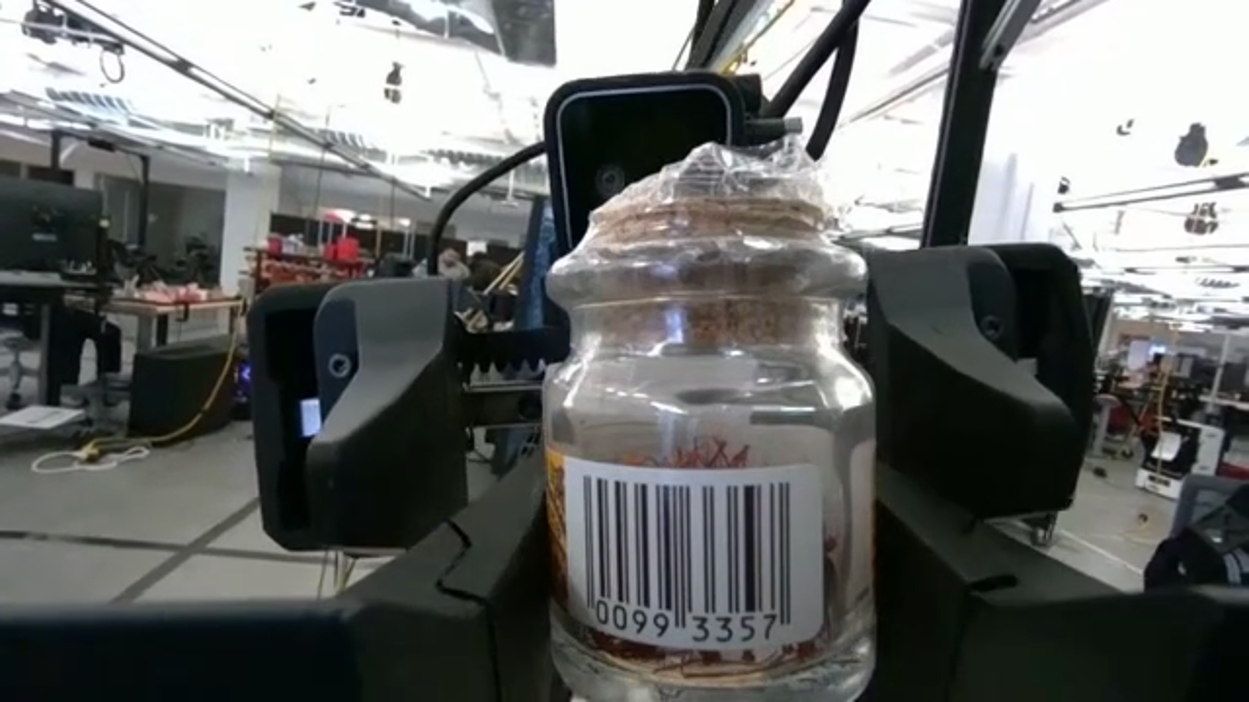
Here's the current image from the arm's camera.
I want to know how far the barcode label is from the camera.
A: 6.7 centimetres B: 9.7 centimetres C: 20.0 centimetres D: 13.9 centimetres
A

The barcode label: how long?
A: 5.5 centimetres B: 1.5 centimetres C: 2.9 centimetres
C

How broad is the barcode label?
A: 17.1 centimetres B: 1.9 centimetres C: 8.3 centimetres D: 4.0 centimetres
B

